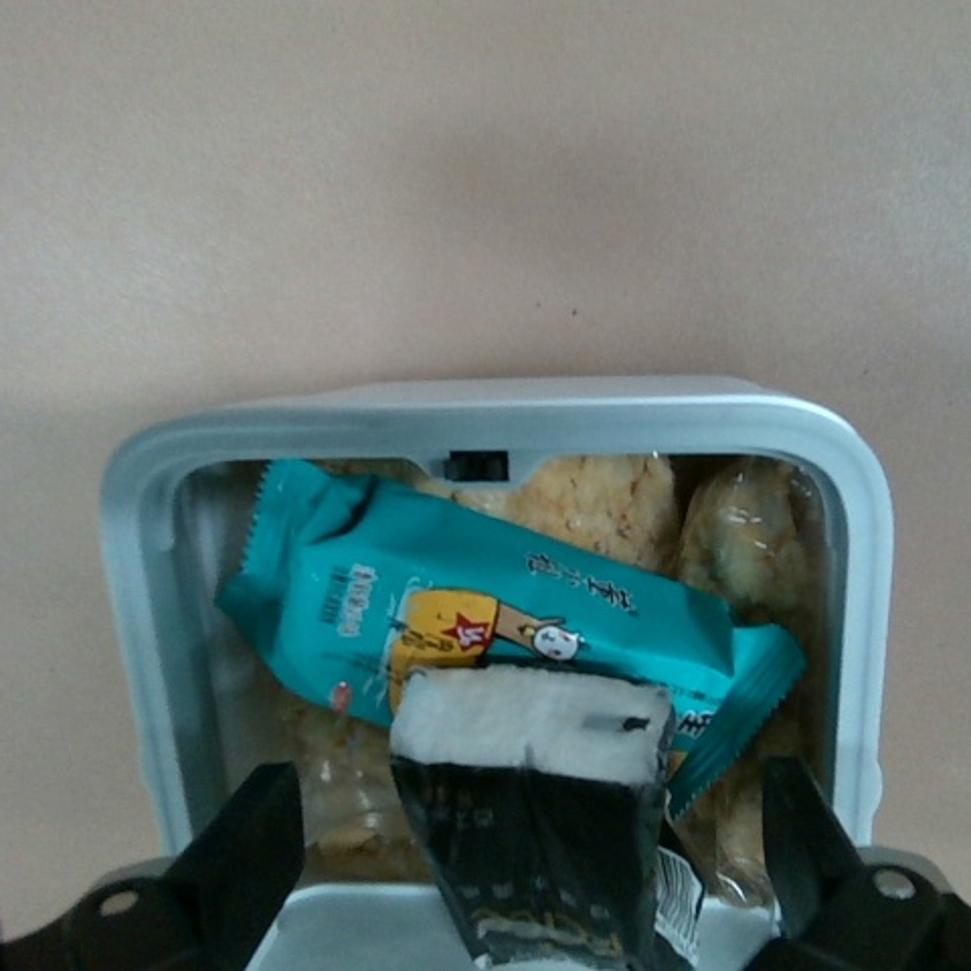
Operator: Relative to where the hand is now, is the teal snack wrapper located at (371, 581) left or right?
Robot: left
